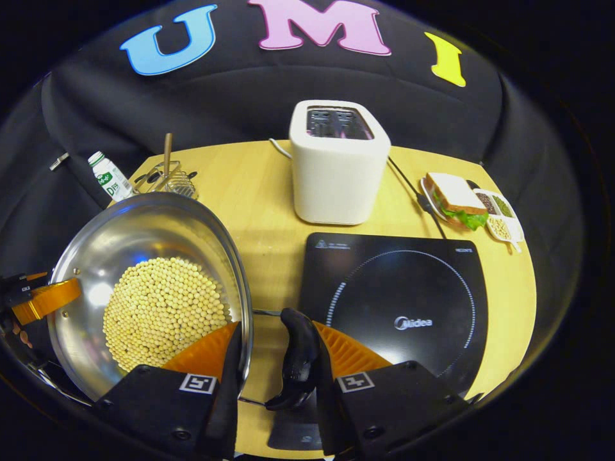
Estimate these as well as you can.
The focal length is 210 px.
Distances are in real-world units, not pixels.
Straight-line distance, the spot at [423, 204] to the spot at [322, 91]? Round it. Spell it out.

forty-six centimetres

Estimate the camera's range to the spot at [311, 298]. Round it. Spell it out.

twenty-two centimetres

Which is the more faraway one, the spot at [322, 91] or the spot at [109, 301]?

the spot at [322, 91]

